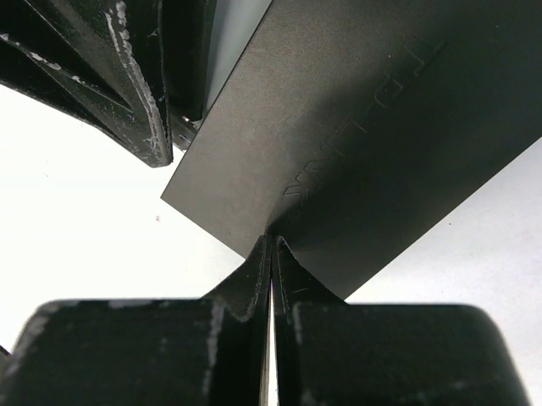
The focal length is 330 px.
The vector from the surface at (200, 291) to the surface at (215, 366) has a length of 0.188 meters.
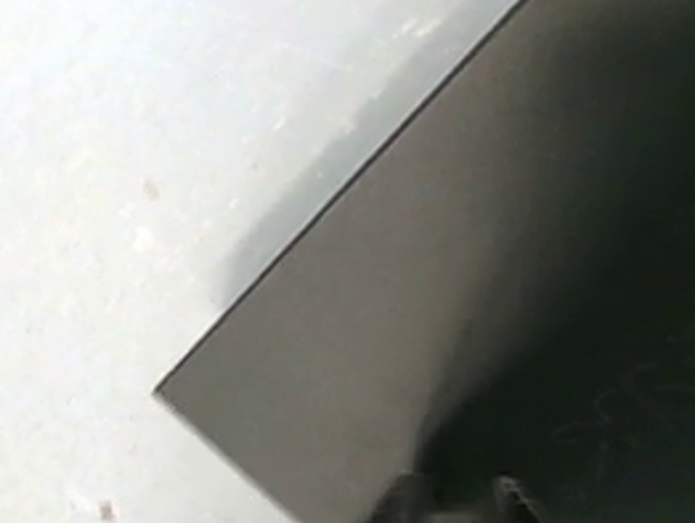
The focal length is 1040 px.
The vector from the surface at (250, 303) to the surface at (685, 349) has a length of 0.062 meters.
